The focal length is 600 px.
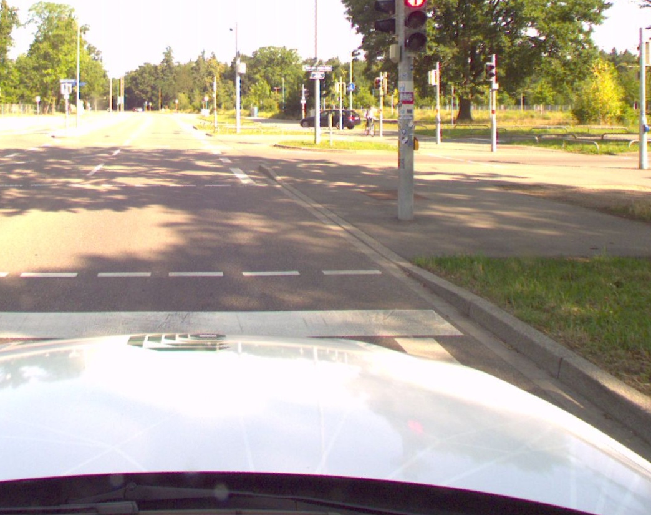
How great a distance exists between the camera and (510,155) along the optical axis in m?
21.7

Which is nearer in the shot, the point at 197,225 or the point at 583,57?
the point at 197,225

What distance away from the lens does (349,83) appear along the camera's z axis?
47.6m

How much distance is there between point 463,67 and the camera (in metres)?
50.1

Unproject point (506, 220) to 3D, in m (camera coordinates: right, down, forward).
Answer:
(2.22, -0.54, 8.76)

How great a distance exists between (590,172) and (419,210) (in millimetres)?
8087

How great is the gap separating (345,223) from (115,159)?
432 inches

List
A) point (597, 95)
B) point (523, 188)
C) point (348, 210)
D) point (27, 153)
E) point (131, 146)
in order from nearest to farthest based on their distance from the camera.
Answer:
1. point (348, 210)
2. point (523, 188)
3. point (27, 153)
4. point (131, 146)
5. point (597, 95)

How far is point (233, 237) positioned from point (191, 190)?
4.11 metres

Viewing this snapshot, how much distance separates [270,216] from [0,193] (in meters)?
5.29

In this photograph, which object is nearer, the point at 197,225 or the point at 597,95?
the point at 197,225

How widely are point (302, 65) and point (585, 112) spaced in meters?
34.6

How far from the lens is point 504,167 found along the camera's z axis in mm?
16535

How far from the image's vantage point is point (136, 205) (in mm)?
9146

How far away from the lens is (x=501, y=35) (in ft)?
159

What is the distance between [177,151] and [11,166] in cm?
691

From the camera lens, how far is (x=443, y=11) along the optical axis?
50.3 meters

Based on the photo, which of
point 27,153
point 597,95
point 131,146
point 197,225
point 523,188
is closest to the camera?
point 197,225

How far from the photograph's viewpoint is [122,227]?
24.5 feet

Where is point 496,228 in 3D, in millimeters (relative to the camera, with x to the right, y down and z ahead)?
(1955, -411, 8218)

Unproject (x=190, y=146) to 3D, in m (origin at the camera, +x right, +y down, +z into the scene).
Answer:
(-5.16, -4.01, 22.83)

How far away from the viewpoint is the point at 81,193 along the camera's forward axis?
32.7 feet

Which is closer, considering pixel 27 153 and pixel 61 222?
pixel 61 222
